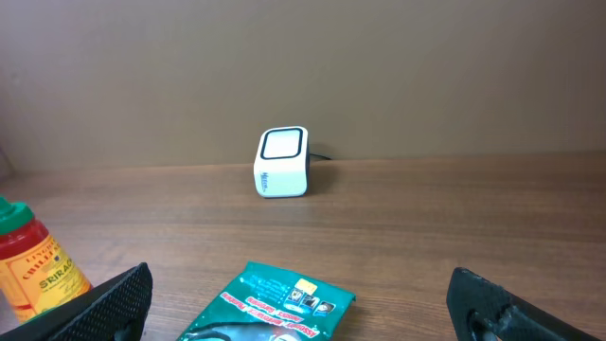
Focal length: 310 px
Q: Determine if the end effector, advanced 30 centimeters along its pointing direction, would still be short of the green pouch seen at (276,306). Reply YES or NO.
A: NO
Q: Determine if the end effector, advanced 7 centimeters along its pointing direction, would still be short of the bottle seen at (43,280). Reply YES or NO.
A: YES
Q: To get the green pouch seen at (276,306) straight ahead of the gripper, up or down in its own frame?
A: The gripper should go down.
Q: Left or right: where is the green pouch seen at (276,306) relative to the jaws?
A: Easy: left.
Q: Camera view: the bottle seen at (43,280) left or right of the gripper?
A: I'm going with left.
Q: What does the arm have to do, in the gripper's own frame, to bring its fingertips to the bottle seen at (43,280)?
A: Go 22.9 centimeters left, 13.1 centimeters down and 13.1 centimeters forward.
